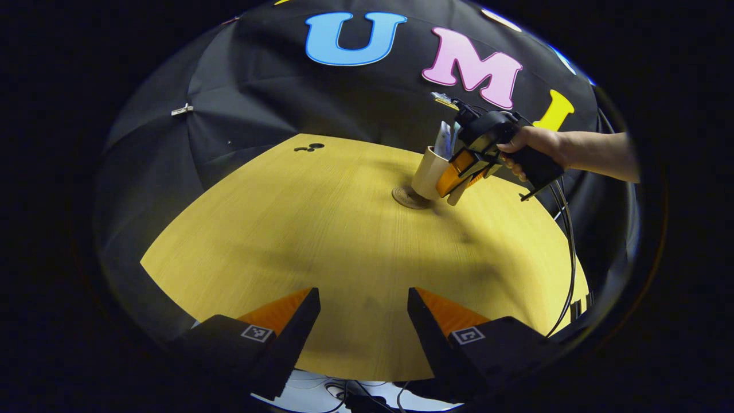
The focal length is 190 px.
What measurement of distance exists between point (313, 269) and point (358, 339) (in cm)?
11.4

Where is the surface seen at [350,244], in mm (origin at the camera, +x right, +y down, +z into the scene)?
(-22, 54, 264)

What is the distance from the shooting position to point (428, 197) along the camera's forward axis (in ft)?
1.14

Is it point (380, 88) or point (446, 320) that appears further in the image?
point (380, 88)

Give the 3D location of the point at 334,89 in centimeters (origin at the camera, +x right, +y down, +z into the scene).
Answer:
(-10.7, -47.3, 49.5)

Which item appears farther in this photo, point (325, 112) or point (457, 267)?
point (325, 112)

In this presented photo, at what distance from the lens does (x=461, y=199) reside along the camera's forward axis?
0.42 metres

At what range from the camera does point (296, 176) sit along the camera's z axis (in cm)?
39.5

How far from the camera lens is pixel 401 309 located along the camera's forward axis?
7.45 inches

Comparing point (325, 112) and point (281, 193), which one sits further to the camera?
point (325, 112)

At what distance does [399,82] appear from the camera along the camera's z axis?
456 millimetres

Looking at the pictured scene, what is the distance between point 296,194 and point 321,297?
0.23m

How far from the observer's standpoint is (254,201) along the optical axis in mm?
303

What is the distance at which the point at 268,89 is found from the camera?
0.45 metres

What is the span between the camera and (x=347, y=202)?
13.55 inches

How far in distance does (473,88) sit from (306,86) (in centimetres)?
58.4

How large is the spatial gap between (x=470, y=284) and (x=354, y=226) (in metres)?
0.21

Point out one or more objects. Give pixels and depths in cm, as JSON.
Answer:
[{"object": "yellow wooden tabletop", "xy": [321, 241], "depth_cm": 26.0}]
